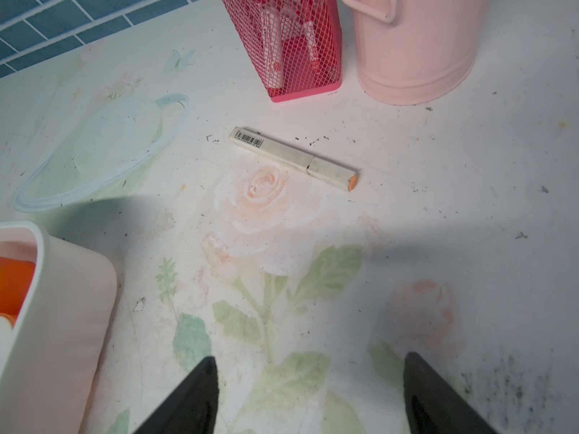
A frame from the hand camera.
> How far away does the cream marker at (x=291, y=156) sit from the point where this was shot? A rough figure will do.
209 millimetres.
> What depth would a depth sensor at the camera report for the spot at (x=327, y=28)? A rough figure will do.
187 millimetres.
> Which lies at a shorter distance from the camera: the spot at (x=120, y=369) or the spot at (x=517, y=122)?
The spot at (x=517, y=122).
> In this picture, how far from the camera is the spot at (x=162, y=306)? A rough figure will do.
210 millimetres.
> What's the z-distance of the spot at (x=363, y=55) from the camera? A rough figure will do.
184 millimetres.
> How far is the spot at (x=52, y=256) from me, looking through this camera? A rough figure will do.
183 millimetres.
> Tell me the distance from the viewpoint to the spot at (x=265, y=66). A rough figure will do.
218 millimetres.
